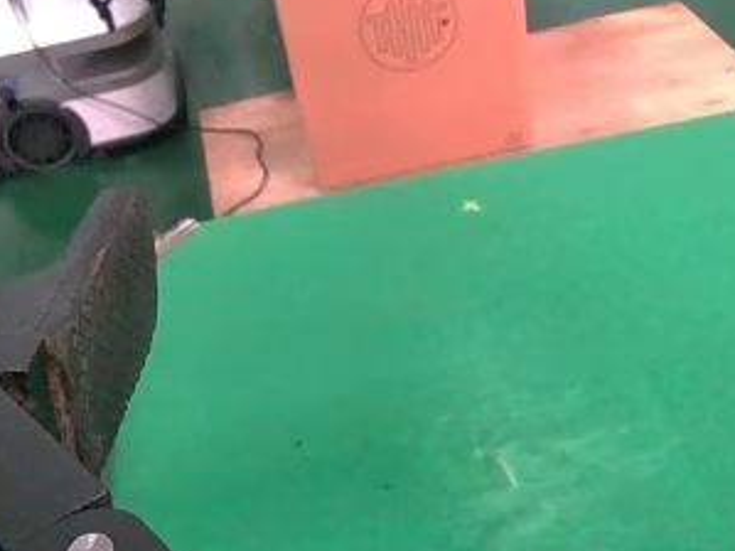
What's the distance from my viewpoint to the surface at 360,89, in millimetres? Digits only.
1738
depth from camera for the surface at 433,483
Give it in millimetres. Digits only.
653
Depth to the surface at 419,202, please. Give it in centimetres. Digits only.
87.1
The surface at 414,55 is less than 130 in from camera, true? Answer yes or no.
yes
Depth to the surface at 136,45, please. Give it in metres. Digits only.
2.206
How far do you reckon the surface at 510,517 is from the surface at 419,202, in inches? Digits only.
12.4
